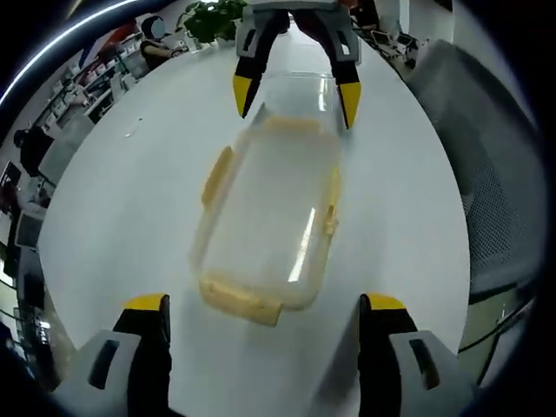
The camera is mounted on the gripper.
<question>Report the depth value at the surface at (x=392, y=124). Report lengths in inches. Round it. Tell me briefly.</question>
<answer>The surface at (x=392, y=124) has a depth from the camera of 8 inches.</answer>
<question>Report the depth value at the surface at (x=304, y=171). Report lengths in inches. Round it. Tell me briefly.</question>
<answer>The surface at (x=304, y=171) has a depth from the camera of 7 inches.</answer>
<question>Report the depth value at the surface at (x=177, y=117). Report lengths in inches. Round it. Tell me briefly.</question>
<answer>The surface at (x=177, y=117) has a depth from the camera of 11 inches.</answer>
<question>Report the depth value at the surface at (x=163, y=110). Report lengths in inches. Round it. Tell me briefly.</question>
<answer>The surface at (x=163, y=110) has a depth from the camera of 12 inches.</answer>
<question>Report the depth value at the surface at (x=237, y=149). Report lengths in inches. Round it. Tell me briefly.</question>
<answer>The surface at (x=237, y=149) has a depth from the camera of 8 inches.</answer>
<question>Report the depth value at the surface at (x=228, y=132). Report lengths in inches. Round it. Tell me briefly.</question>
<answer>The surface at (x=228, y=132) has a depth from the camera of 9 inches.</answer>
